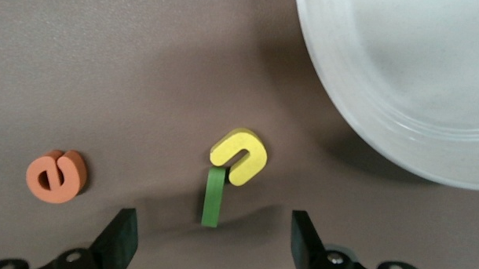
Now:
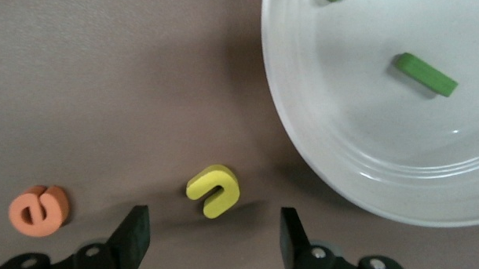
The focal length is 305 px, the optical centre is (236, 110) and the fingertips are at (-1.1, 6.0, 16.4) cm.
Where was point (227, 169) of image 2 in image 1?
[252, 132]
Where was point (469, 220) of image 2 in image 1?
out of view
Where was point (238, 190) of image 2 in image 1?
[265, 154]
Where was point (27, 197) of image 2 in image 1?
[44, 160]
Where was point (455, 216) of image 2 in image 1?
out of view
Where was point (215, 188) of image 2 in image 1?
[240, 153]
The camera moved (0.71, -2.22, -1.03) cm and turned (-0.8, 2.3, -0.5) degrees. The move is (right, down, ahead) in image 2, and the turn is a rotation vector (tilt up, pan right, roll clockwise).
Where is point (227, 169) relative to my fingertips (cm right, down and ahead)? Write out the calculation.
In image 1: (252, 132)
Lens distortion: small
With the camera's turn undone = (252, 132) rotated by (0.8, -2.3, 0.5) degrees = (240, 128)
Disparity in y = 128 - 169 = -41 px
Pixels from centre = 128 - 110 = 18 px
Depth = (focal length · move down - pixels from centre · move ahead) / disparity = (305 · (-2.22) - 18 · (-1.03)) / (-41) = (-677.1 - (-18.54)) / (-41) = -658.56 / (-41) = 16.1 cm
Right of the camera = (x - centre x) · depth / focal length = (227 - 236) · 16.1 / 305 = -0.5 cm
Down from the camera = (y - centre y) · depth / focal length = (169 - 110) · 16.1 / 305 = 3.1 cm
From the fingertips = (right, down, depth) - fingertips = (-0.5, 3.1, 16.1) - (-1.1, 6.0, 16.4) = (0.6, -2.9, -0.3) cm
Between the fingers? no
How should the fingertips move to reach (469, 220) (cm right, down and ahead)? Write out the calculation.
In image 1: out of view, so can't triangulate
Depth ≈ 14.9 cm
Right of the camera ≈ 11.5 cm
Down from the camera ≈ 5.5 cm
From the fingertips = (right, down, depth) - fingertips = (11.5, 5.5, 14.9) - (-1.1, 6.0, 16.4) = (12.6, -0.5, -1.5) cm
Between the fingers? no
